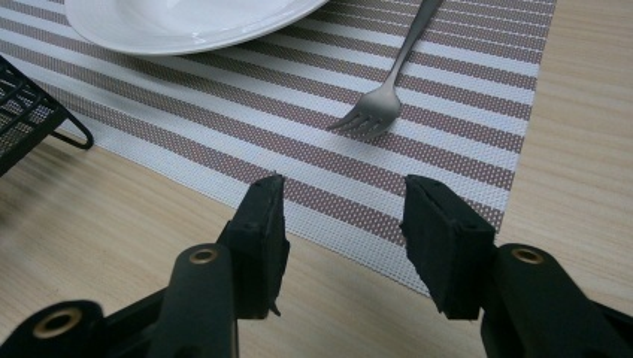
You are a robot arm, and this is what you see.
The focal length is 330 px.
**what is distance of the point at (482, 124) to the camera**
approximately 169 mm

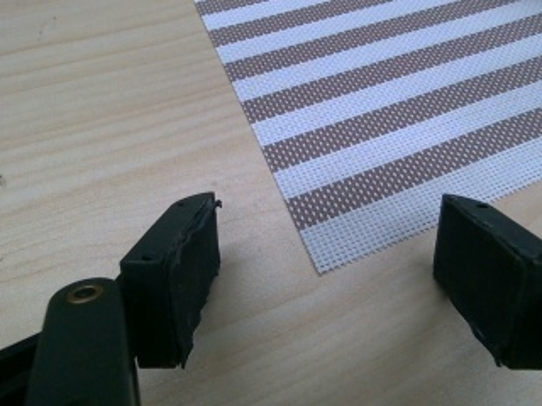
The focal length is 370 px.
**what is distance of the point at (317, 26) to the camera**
approximately 160 mm

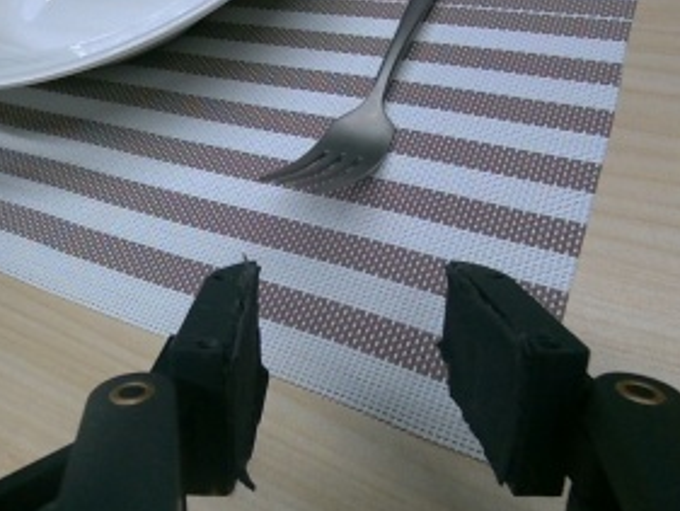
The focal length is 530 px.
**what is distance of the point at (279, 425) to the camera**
approximately 132 mm

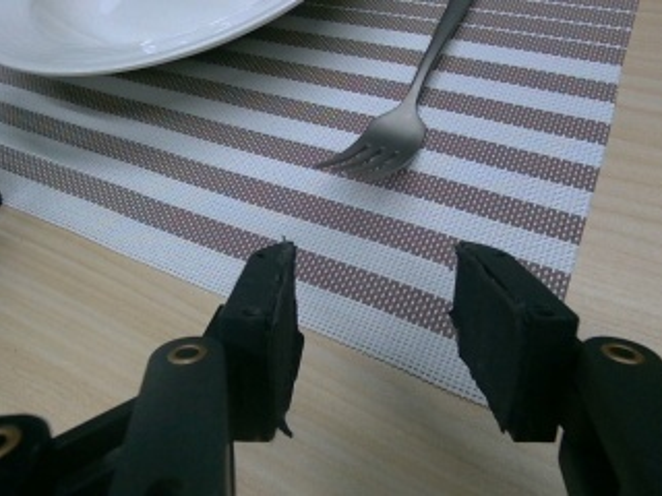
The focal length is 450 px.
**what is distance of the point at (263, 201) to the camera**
approximately 172 mm

